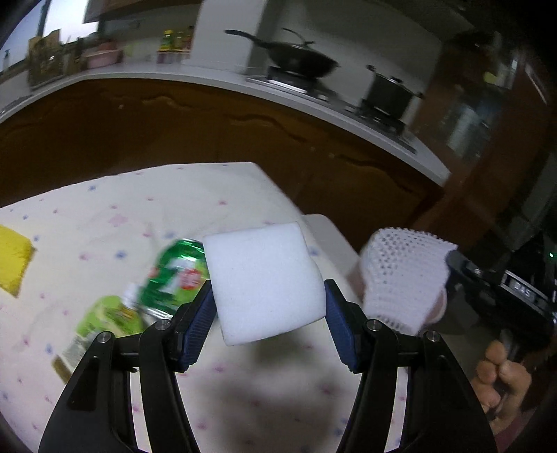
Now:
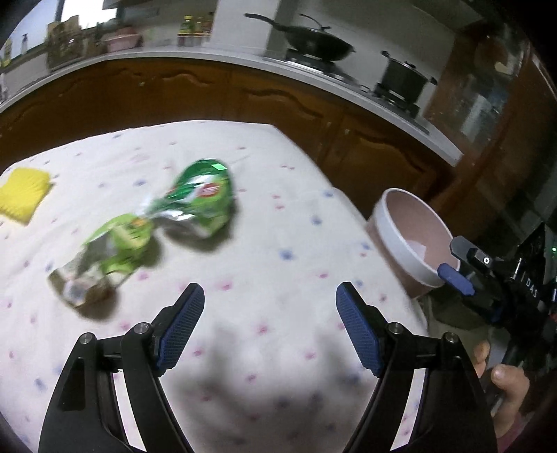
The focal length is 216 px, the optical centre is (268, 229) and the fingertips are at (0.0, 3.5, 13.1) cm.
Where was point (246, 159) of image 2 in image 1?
[228, 217]
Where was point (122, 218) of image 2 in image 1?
[110, 302]
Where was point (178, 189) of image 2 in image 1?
[160, 272]
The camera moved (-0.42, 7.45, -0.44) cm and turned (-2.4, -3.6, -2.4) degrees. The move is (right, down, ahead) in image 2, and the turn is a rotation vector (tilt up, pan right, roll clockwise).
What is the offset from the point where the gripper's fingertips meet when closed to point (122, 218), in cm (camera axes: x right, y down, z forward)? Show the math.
Match in image 1: (110, 302)
Lens distortion: too large to triangulate
Depth ≈ 18.0 cm
Right of the camera ≈ -14.6 cm
Down from the camera ≈ -1.1 cm
From the fingertips = (right, down, depth) - fingertips = (-14.6, -1.1, 18.0) - (0.0, 3.5, 13.1) = (-14.6, -4.6, 4.9) cm
Between the fingers? no
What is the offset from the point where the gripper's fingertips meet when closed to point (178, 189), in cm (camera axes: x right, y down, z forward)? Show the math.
Match in image 1: (160, 272)
Lens distortion: too large to triangulate
Depth ≈ 21.7 cm
Right of the camera ≈ -9.8 cm
Down from the camera ≈ -4.4 cm
From the fingertips = (right, down, depth) - fingertips = (-9.8, -4.4, 21.7) - (0.0, 3.5, 13.1) = (-9.8, -7.9, 8.6) cm
Between the fingers? no
